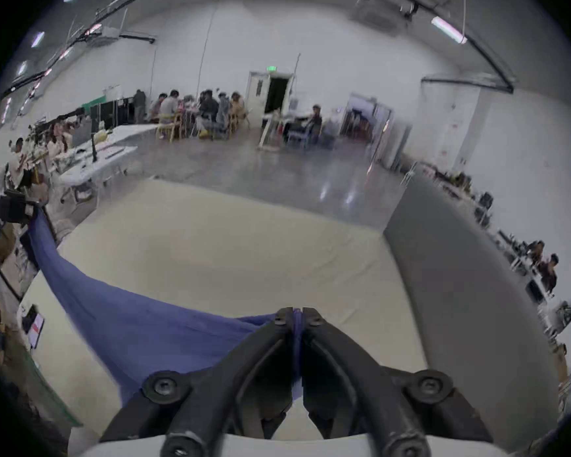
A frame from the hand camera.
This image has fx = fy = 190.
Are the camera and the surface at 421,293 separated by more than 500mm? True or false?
True.
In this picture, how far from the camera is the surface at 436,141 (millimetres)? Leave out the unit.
5331
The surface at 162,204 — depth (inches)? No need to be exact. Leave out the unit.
40
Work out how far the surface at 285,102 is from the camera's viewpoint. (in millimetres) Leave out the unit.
5475
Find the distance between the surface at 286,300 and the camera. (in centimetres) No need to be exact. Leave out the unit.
72
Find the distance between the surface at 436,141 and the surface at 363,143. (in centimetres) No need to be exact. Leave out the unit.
322
